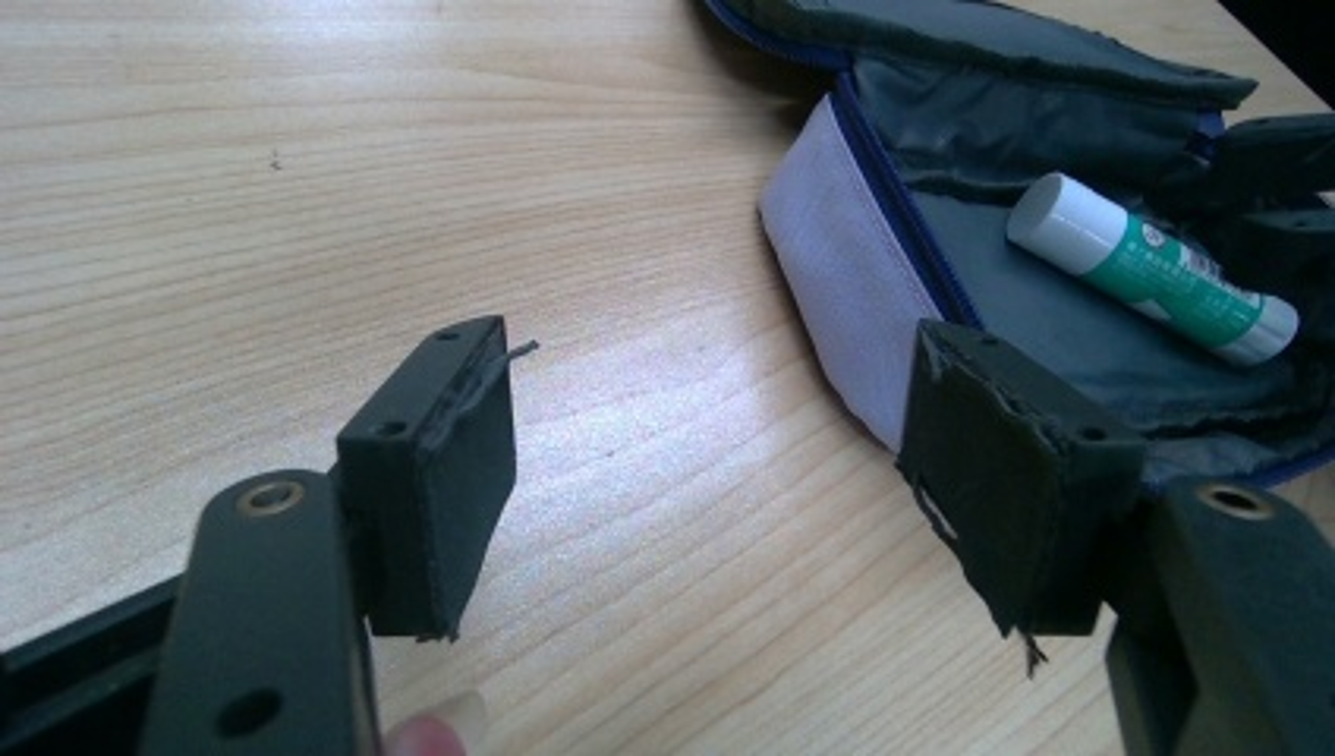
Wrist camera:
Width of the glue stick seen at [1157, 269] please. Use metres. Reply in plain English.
From the image, the width of the glue stick seen at [1157, 269] is estimated at 0.025 metres.
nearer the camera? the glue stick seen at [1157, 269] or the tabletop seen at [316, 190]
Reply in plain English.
When the glue stick seen at [1157, 269] and the tabletop seen at [316, 190] are compared by distance to the camera, the closer is the tabletop.
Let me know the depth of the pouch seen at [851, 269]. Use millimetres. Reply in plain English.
The range from the camera to the pouch seen at [851, 269] is 171 millimetres.
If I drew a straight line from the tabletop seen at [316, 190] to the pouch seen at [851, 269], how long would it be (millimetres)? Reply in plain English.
As the crow flies, the tabletop seen at [316, 190] to the pouch seen at [851, 269] is 130 millimetres.
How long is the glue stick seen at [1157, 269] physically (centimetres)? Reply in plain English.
Tip to tip, the glue stick seen at [1157, 269] measures about 10.1 centimetres.
